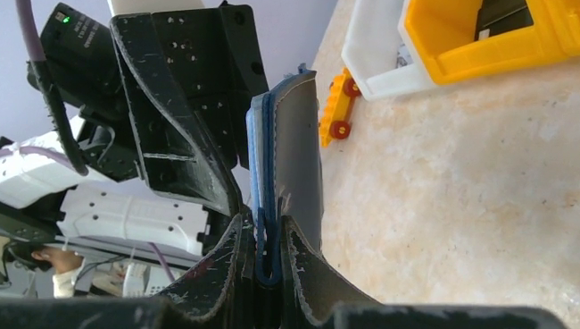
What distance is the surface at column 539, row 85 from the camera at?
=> 303 mm.
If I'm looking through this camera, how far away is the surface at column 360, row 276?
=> 442 mm.
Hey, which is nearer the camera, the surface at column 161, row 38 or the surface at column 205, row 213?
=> The surface at column 161, row 38.
